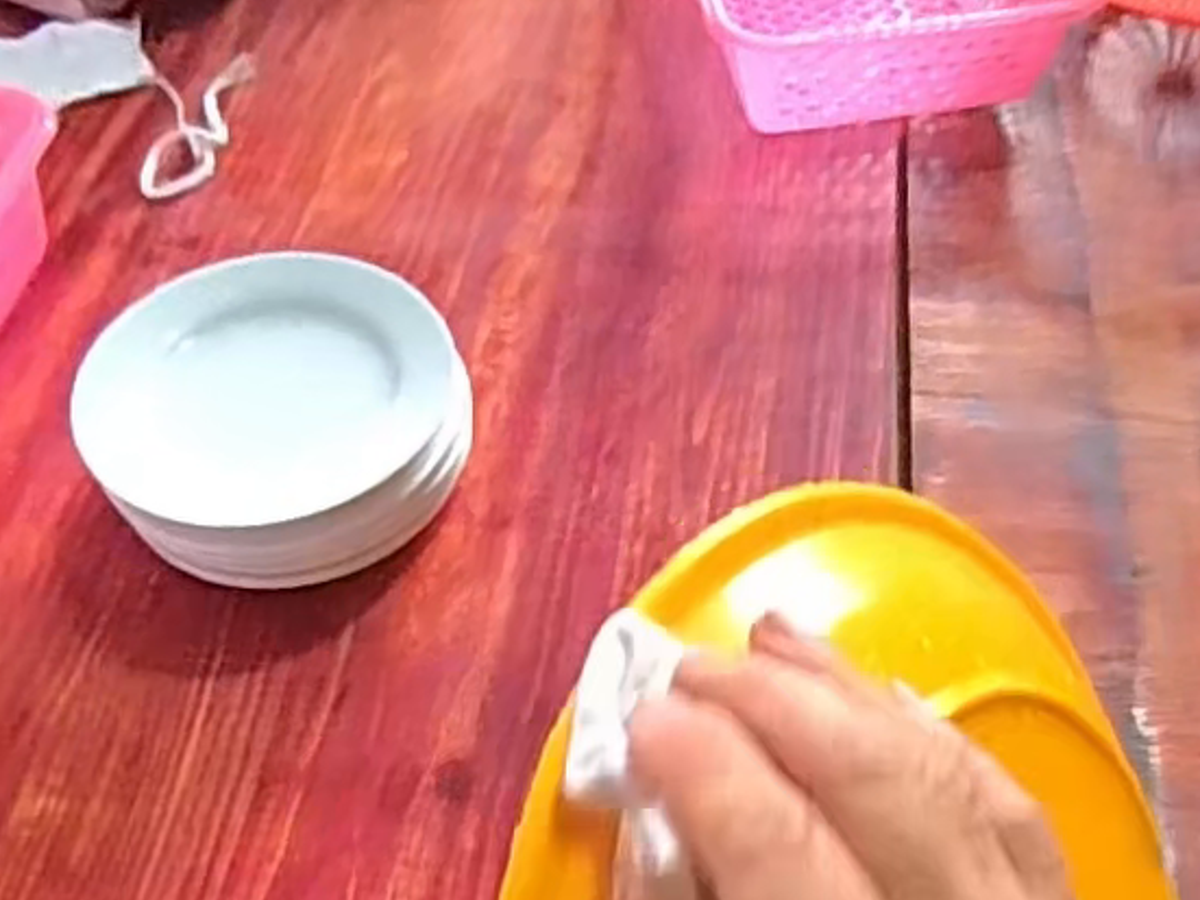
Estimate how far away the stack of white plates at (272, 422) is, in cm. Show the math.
Endpoints: (68, 422), (473, 422)
True size ~ 17.0 cm
Apparent size = 473 - 68 = 405 px
Focal length ~ 1280 px
Distance from the camera = focal length * true size / apparent size = 1280 * 17.0 / 405 = 53.7 cm
